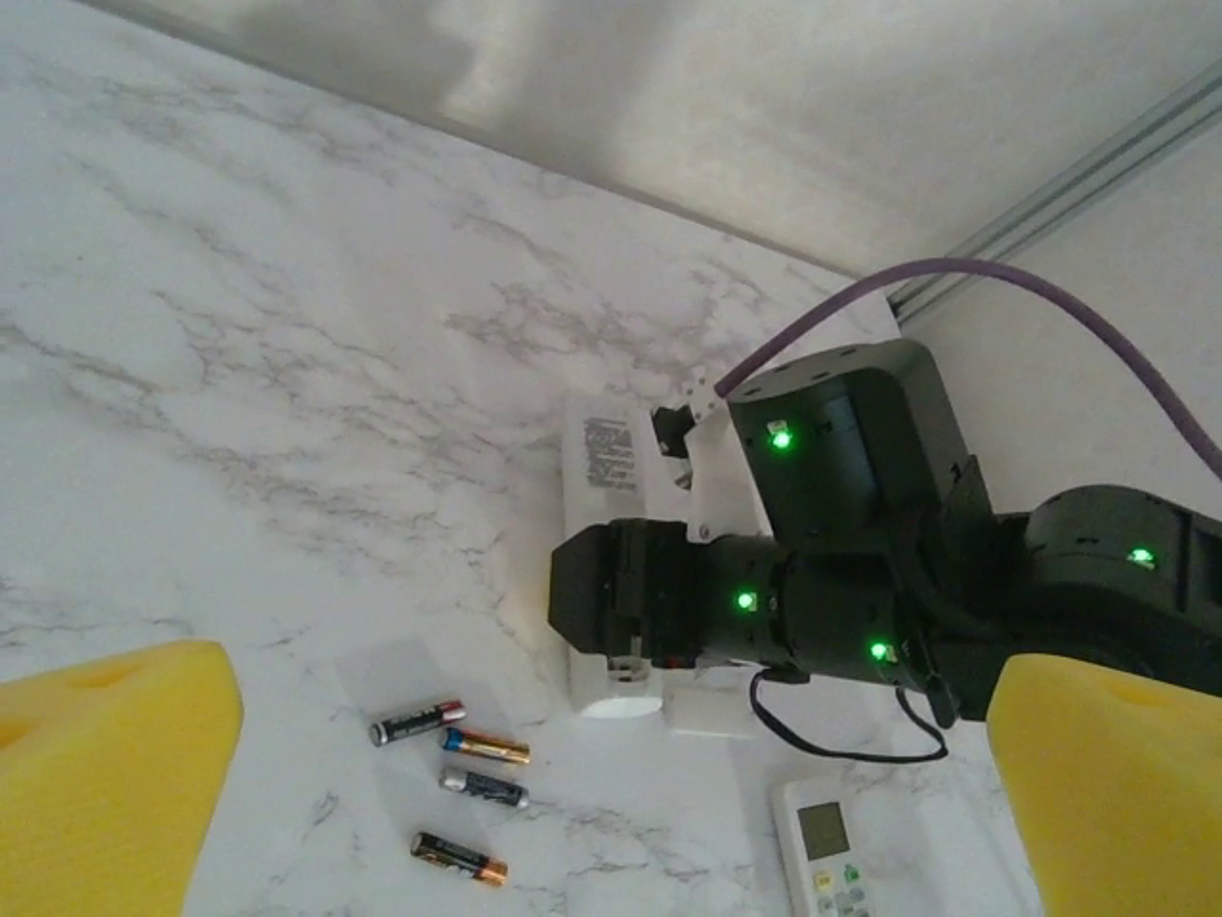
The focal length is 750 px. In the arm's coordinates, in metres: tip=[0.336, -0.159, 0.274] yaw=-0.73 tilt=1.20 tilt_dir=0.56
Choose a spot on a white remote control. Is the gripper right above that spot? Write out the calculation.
White remote control: at (825, 870)
Where the gripper would land: (212, 855)
Gap right in the image ≈ 0.314 m
Gap up in the image ≈ 0.012 m
Image right, in the arm's axes = (cos(yaw), sin(yaw)) = (cos(-0.73), sin(-0.73)) = (0.745, -0.667)
Image up, in the arm's axes = (-sin(yaw), cos(yaw)) = (0.667, 0.745)
Move = gap right × image right + gap up × image up = 0.314 × (0.745, -0.667) + 0.012 × (0.667, 0.745) = (0.242, -0.200) m
New position = tip + move = (0.336, -0.159) + (0.242, -0.200) = (0.578, -0.359) m
Length of the move = √(0.242² + (-0.200)²) = 0.314 m
Lined up (within 0.02 m)? 0.314 ≥ 0.02, so no
